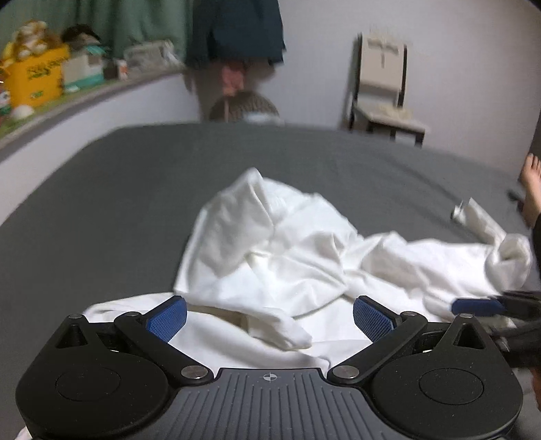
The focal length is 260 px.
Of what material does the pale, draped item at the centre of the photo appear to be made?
It appears to be made of soft fabric.
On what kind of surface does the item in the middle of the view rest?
A flat, dark grey surface.
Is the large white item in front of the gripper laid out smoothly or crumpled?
It is crumpled, with many loose folds.
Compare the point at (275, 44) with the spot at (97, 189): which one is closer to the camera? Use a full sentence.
Looking at the point at (275, 44) and the spot at (97, 189), what sits nearer the lens is the spot at (97, 189).
